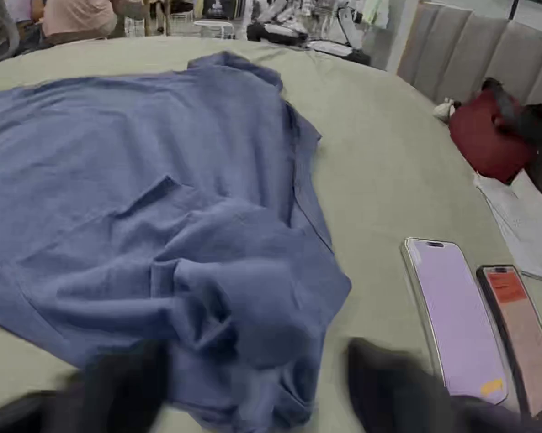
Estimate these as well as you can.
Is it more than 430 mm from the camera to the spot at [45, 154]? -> no
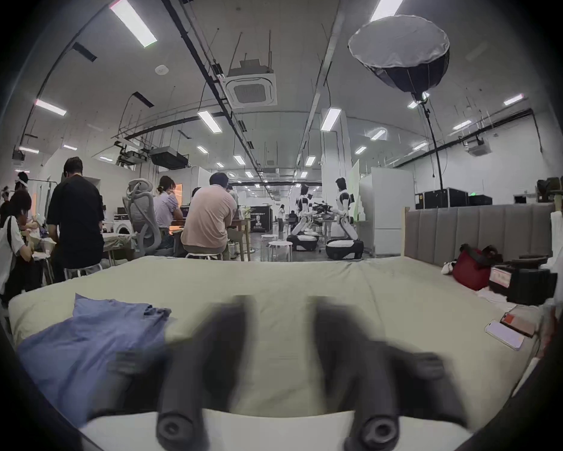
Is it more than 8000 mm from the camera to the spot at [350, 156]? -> no
